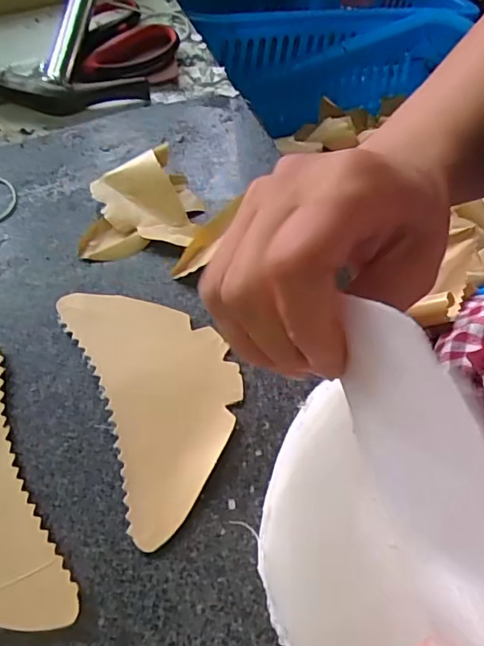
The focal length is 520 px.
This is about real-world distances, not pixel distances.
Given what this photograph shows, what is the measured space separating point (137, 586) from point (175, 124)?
0.324m

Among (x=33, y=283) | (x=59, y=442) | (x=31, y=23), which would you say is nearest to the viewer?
(x=59, y=442)

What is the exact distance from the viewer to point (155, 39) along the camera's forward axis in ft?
1.590

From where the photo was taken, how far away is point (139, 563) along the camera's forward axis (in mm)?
238

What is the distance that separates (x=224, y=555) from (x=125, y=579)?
0.046m

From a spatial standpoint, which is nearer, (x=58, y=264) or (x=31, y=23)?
(x=58, y=264)

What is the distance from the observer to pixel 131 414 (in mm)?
271

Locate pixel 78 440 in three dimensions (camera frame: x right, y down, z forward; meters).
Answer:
(-0.085, 0.061, 0.268)

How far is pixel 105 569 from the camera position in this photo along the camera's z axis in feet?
0.776

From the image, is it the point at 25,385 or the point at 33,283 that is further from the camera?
the point at 33,283

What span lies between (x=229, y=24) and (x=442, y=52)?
34.0cm

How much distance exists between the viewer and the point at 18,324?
0.306 metres

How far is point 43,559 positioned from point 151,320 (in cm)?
13.4

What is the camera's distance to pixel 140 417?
27.1 cm

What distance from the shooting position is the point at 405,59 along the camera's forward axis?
0.728m

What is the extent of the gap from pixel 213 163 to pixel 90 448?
224 millimetres

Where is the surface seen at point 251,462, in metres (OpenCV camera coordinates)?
(0.005, 0.071, 0.264)

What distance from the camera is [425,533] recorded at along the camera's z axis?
0.490 ft

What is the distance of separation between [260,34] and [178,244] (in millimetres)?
438

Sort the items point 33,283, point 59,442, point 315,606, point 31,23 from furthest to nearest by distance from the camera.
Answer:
point 31,23 → point 33,283 → point 59,442 → point 315,606

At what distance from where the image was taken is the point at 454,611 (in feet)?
0.469

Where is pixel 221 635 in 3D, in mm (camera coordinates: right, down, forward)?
(-9, 135, 224)

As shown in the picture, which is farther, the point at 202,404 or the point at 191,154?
the point at 191,154
